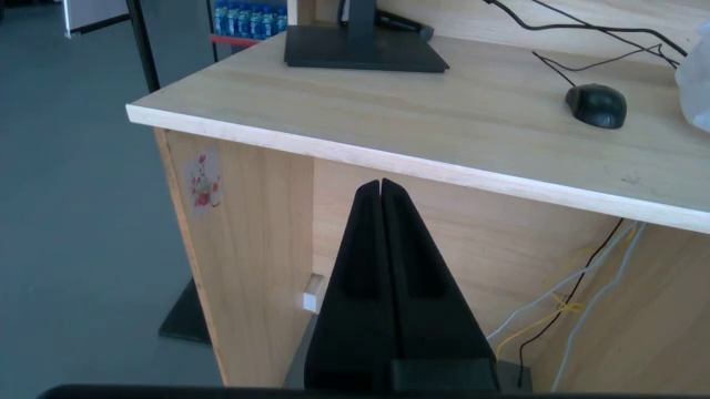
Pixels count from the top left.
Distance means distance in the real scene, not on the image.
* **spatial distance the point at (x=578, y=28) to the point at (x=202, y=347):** 1320 mm.
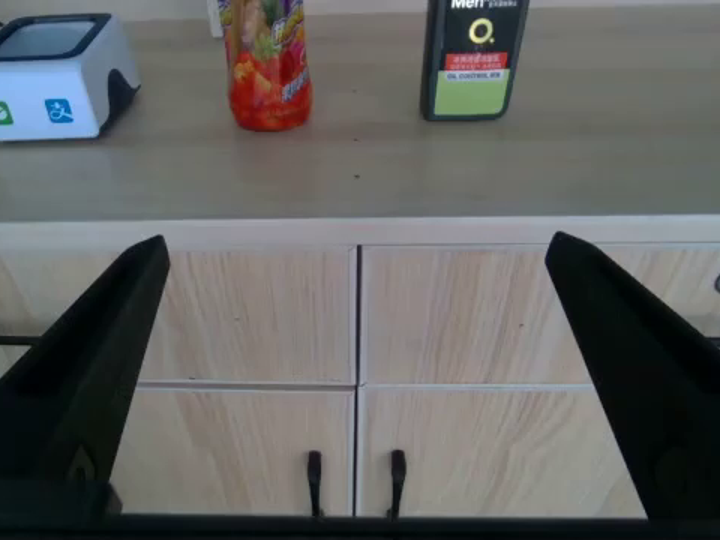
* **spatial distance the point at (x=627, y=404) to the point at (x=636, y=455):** 9 mm.
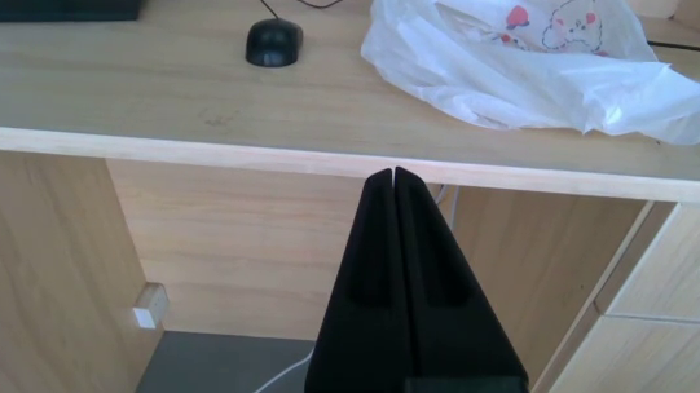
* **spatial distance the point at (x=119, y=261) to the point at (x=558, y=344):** 921 mm.
